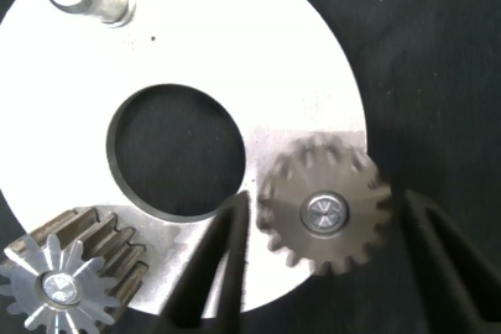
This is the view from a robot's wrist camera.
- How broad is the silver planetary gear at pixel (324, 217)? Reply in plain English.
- roughly 4.0 cm
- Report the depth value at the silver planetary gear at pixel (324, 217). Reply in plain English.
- Approximately 11.9 cm.
